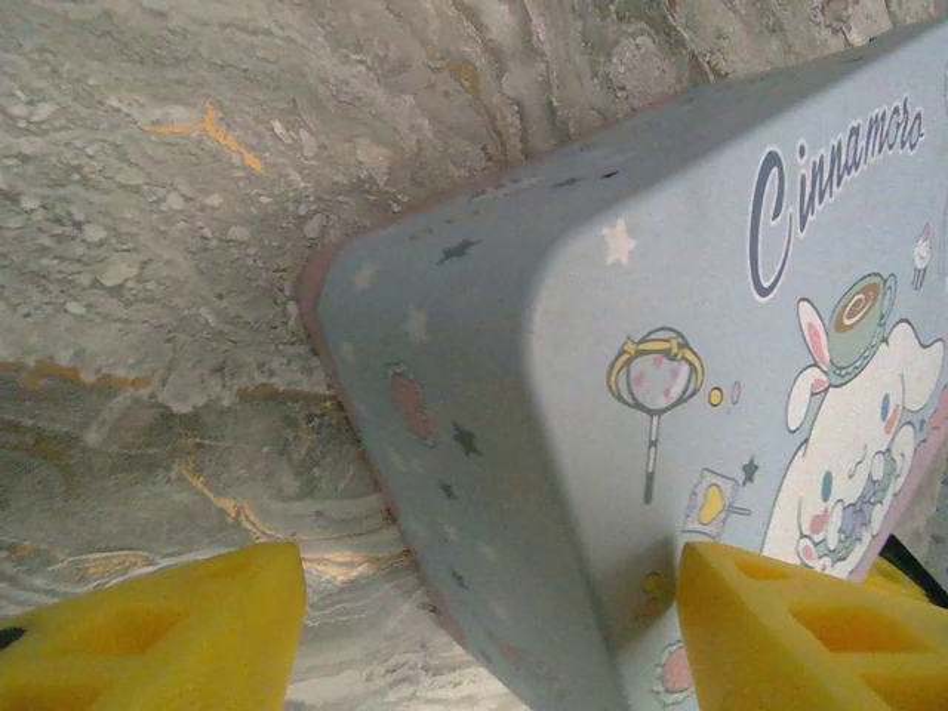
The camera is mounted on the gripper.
Looking at the gripper, is the light-blue rectangular cartoon-printed tin at pixel (593, 371) off to its left or its right?
Right.
